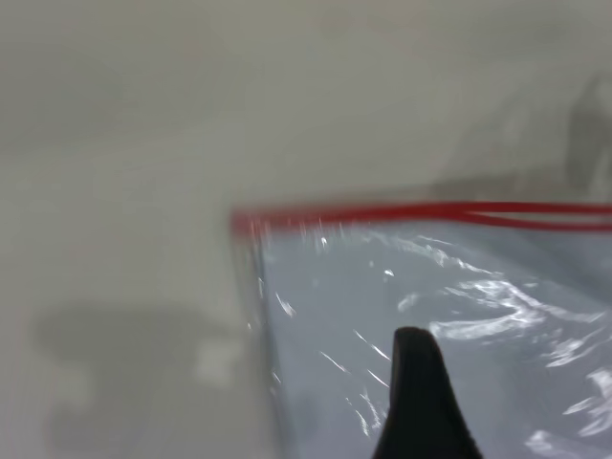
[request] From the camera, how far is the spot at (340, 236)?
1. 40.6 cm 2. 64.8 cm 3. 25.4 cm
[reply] 1
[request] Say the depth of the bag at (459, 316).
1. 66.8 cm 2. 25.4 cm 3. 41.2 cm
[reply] 3
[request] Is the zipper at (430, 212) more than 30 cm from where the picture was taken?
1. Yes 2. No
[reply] 1
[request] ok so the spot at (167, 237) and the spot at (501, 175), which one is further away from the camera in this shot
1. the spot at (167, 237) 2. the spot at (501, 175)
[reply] 2
